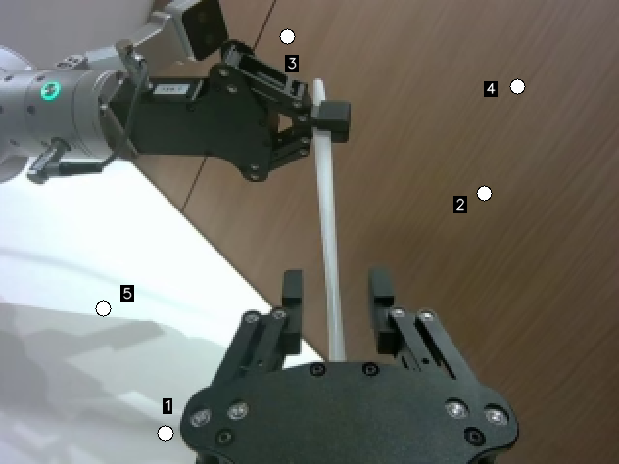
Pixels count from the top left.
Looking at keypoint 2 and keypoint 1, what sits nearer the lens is keypoint 1.
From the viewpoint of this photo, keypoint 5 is eighteen inches away.
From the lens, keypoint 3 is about twenty-five inches away.
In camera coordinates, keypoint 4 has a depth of seventeen inches.
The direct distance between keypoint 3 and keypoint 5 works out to twenty inches.
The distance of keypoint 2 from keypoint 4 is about five inches.
